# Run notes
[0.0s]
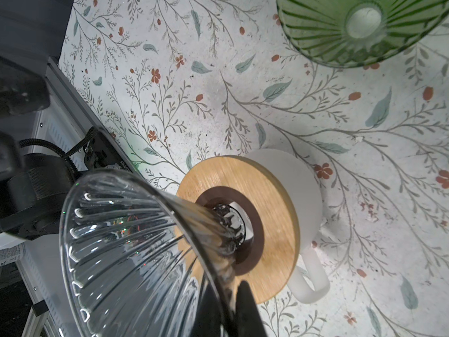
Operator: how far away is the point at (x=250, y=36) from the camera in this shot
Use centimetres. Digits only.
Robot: 23.8
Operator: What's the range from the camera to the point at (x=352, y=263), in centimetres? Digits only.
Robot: 20.9
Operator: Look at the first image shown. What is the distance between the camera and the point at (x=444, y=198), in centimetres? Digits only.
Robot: 17.0
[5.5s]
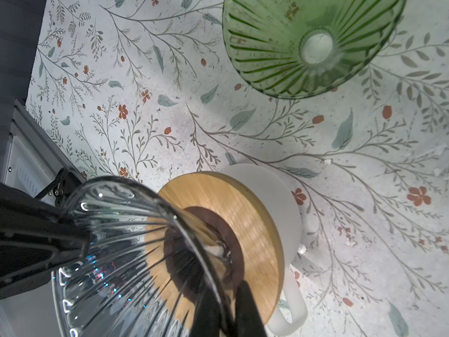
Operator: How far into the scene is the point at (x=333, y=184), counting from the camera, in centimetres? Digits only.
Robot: 19.2
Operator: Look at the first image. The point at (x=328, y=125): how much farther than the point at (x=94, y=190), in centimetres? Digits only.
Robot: 10.0
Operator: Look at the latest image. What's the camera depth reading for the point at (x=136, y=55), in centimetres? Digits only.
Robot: 28.9
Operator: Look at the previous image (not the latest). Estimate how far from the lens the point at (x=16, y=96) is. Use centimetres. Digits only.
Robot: 10.7
